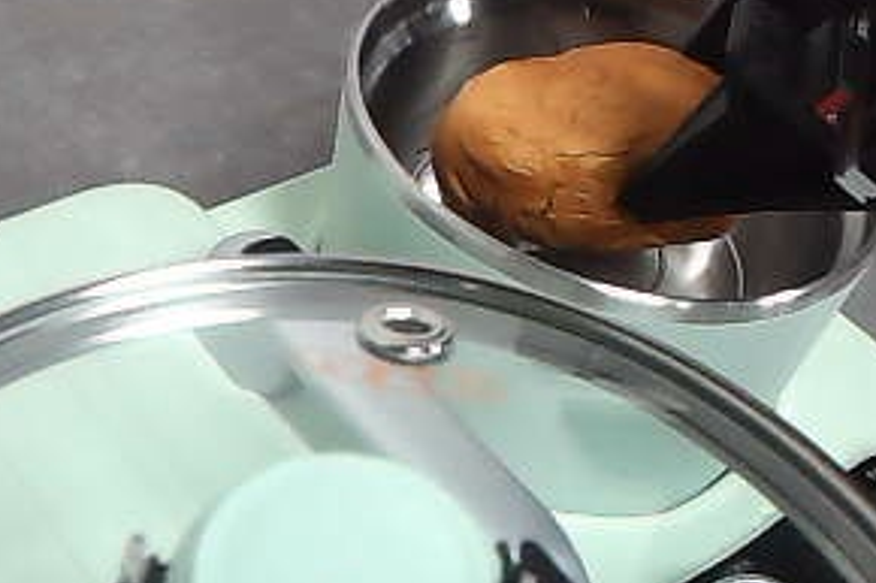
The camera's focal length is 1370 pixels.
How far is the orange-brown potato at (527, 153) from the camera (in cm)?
39.3
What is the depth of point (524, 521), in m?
0.312
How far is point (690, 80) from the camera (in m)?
0.398
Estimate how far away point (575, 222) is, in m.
0.384
